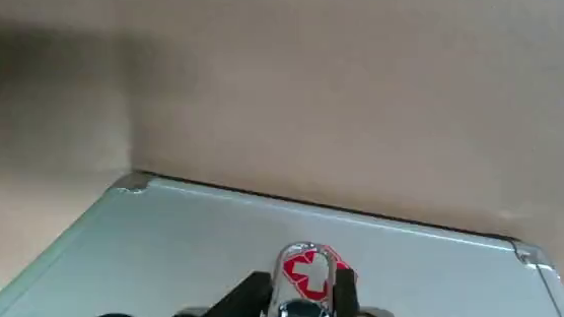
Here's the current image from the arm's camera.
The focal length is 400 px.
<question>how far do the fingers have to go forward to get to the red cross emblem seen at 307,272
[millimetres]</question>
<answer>About 16 millimetres.</answer>
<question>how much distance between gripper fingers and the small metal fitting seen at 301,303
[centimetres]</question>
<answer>Approximately 1.7 centimetres.</answer>
